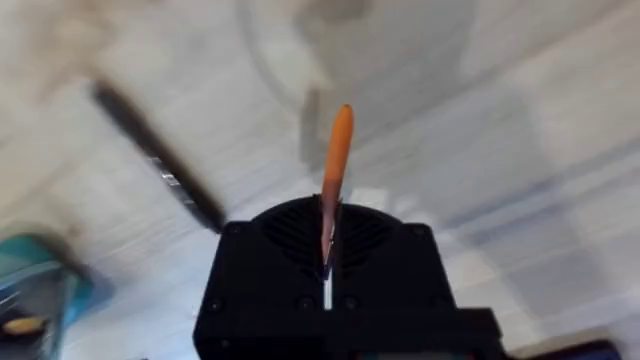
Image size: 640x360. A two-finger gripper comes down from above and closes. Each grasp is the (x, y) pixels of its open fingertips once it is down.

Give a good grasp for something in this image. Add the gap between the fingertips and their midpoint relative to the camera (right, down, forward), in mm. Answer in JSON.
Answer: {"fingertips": [[155, 187], [197, 168]], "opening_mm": 40, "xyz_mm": [-110, 3, 271]}

